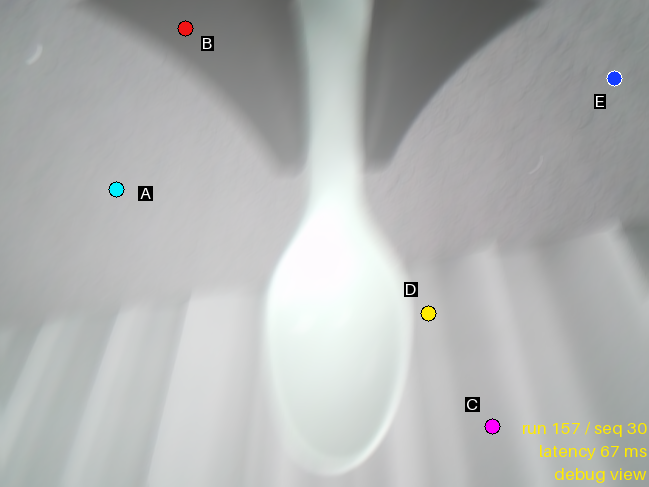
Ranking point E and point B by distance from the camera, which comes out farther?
Point E.
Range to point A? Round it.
Approximately 60 centimetres.
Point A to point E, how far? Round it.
Approximately 53 centimetres.
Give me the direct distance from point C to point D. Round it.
Approximately 18 centimetres.
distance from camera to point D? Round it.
Approximately 68 centimetres.
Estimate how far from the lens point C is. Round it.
Approximately 54 centimetres.
